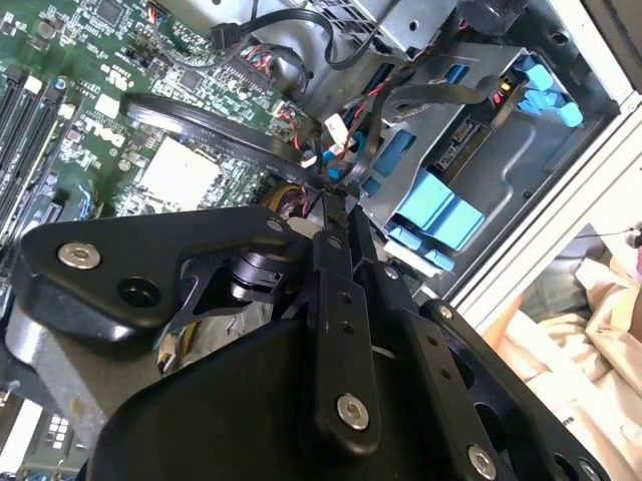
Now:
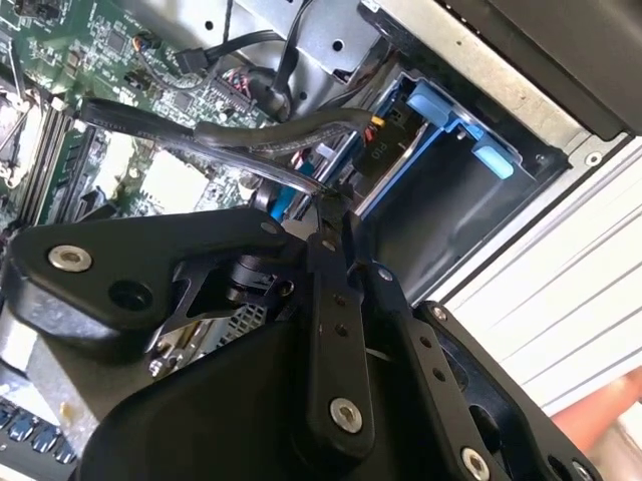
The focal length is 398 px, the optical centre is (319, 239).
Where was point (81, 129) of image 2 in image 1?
[68, 116]
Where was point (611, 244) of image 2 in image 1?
hidden
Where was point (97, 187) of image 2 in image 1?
[73, 187]
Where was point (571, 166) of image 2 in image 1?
[620, 113]
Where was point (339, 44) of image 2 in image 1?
[414, 24]
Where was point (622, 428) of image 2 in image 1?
[509, 331]
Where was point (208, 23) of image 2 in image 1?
out of view
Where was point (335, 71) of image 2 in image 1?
[409, 49]
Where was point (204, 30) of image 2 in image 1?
[209, 4]
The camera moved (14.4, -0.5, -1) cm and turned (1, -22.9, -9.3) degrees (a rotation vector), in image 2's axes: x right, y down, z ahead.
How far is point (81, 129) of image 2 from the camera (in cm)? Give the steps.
Same point in image 1: (68, 116)
Lens distortion: small
Corrected for the turn = (68, 116) rotated by (-1, 22.9, 9.3) degrees = (272, 118)
Shift in x = 272 - 81 = 191 px
Pixels from centre = 272 - 319 = -47 px
Depth = (focal length * move right - pixels from centre * move ahead) / shift = (398 * 14.4 - (-47) * (-1)) / 191 = (5731.2 - 47) / 191 = 5684.2 / 191 = 29.8 cm
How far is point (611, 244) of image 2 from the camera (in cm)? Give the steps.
Same point in image 1: hidden, so can't triangulate
Estimated depth: about 32.2 cm
